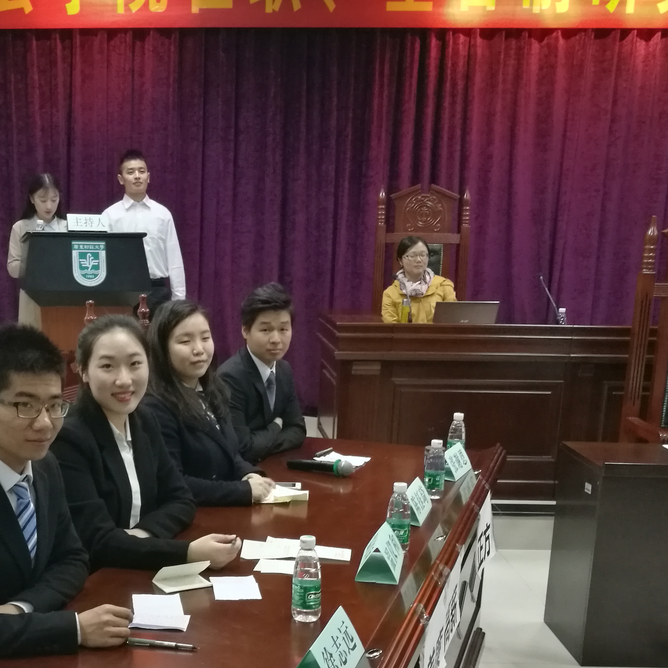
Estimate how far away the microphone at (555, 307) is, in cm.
511.6
